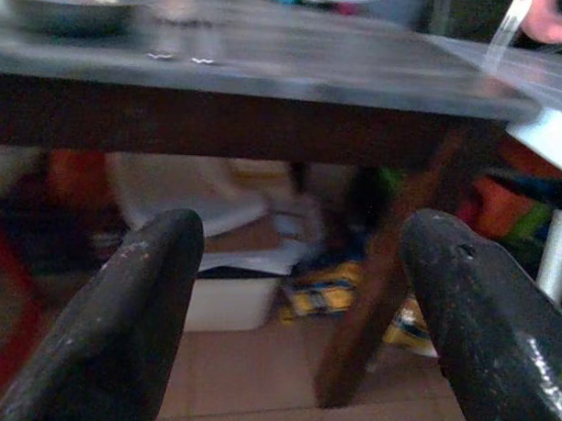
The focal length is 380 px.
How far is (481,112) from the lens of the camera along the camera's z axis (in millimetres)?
373

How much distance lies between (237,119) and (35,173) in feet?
2.231

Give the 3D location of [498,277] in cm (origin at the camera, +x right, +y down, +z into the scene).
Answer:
(3.9, 1.2, 6.7)

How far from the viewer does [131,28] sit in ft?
1.168

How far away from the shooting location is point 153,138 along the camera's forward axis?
34.6cm

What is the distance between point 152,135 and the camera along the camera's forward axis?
1.127 feet

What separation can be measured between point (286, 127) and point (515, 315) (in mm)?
317

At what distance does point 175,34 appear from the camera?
1.200 feet

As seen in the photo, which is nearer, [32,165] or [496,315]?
[496,315]

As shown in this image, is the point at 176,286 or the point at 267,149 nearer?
the point at 176,286

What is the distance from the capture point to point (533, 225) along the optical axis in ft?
2.831

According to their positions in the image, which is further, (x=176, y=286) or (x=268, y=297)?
(x=268, y=297)

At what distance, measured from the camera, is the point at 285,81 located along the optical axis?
32.1 cm

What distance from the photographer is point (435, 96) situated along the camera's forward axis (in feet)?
1.174

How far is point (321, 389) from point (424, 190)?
533 millimetres

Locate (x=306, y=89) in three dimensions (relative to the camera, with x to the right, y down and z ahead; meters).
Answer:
(0.022, -0.106, 0.328)

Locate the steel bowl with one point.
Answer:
(65, 9)

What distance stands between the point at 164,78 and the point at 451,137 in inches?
11.72
